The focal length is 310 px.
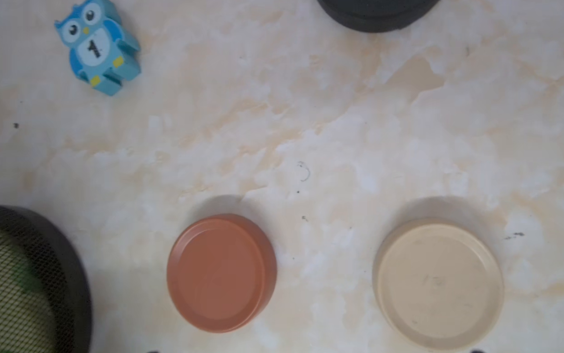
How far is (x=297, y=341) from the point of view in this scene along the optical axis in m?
0.226

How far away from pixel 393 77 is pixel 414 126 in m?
0.037

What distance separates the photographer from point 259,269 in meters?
0.220

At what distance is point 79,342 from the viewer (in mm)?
264

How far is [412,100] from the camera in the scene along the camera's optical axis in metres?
0.222

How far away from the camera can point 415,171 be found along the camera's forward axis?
0.216 metres

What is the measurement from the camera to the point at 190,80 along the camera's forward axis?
26.9cm

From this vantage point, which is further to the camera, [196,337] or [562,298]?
[196,337]

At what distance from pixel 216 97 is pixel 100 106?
10.8 centimetres

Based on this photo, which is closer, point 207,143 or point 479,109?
point 479,109

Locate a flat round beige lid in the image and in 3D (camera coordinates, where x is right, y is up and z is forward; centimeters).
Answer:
[437, 284], at (10.6, -6.8, 19.3)

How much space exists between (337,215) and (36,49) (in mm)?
308

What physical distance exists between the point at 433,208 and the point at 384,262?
0.054m

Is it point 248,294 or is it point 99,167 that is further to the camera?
point 99,167

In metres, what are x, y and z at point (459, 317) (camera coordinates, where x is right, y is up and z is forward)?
(0.121, -0.089, 0.189)

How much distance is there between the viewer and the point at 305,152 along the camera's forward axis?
238mm

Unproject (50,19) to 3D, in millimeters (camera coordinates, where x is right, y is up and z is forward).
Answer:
(-207, 130, 311)

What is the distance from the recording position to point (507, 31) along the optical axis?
0.209m
